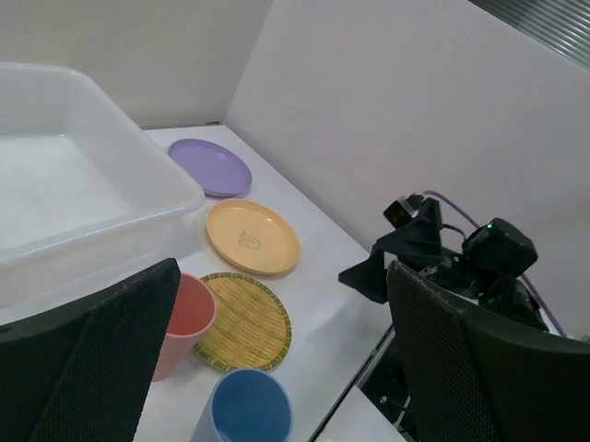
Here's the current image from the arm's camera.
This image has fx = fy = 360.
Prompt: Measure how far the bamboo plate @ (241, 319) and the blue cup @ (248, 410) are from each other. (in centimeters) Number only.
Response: 18

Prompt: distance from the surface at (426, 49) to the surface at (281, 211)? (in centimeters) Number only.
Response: 46

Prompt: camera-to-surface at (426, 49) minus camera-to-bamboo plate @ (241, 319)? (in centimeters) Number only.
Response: 17

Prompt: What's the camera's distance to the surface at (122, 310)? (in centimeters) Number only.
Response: 10

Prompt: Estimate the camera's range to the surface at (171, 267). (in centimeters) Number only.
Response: 14

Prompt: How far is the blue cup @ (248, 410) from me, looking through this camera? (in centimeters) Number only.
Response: 40

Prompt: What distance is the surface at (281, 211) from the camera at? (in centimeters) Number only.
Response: 86

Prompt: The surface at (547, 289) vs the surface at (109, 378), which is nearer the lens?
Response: surface at (109, 378)

